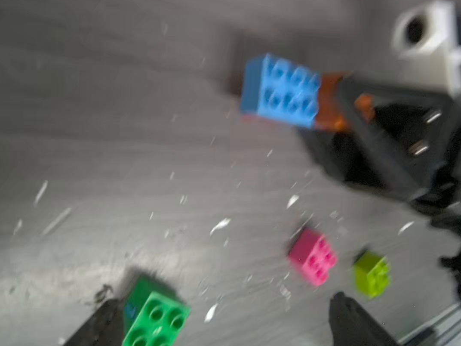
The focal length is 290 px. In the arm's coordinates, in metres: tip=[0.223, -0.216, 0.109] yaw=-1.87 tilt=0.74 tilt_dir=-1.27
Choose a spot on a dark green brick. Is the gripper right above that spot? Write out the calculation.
Dark green brick: pixel (156, 324)
Going straight down, the gripper lands at: (127, 234)
Gap right in the image: about 0.007 m
Gap up in the image: about -0.044 m
Image right, in the arm's axes = (cos(yaw), sin(yaw)) = (cos(-1.87), sin(-1.87)) = (-0.295, -0.956)
Image up, in the arm's axes = (-sin(yaw), cos(yaw)) = (0.956, -0.295)
Move = gap right * image right + gap up * image up = 0.007 * (-0.295, -0.956) + (-0.044) * (0.956, -0.295) = (-0.044, 0.006) m
Target = tip + move = (0.223, -0.216) + (-0.044, 0.006) = (0.179, -0.210) m
Length of the move = sqrt((-0.044)^2 + 0.006^2) = 0.044 m
Lined up (within 0.02 m)? 0.044 >= 0.02, so no
